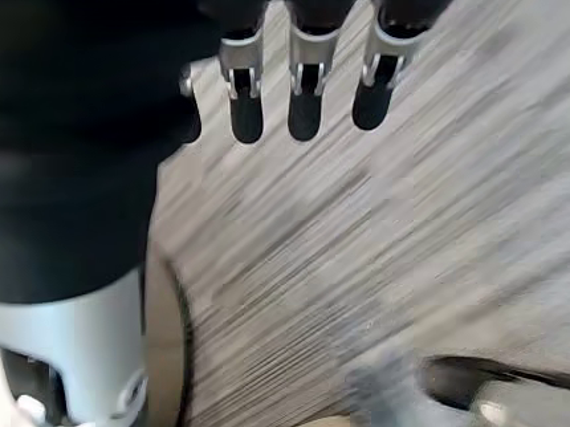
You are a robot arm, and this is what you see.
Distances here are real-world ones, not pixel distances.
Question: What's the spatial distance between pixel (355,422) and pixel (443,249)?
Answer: Approximately 27.9 cm.

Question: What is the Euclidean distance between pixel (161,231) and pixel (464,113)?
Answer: Approximately 63.8 cm.

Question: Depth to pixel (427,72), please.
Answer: Approximately 66.4 cm.

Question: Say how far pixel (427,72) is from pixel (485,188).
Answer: Approximately 19.7 cm.

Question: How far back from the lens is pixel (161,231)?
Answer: Approximately 93.3 cm.

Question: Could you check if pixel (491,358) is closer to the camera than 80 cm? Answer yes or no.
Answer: Yes.

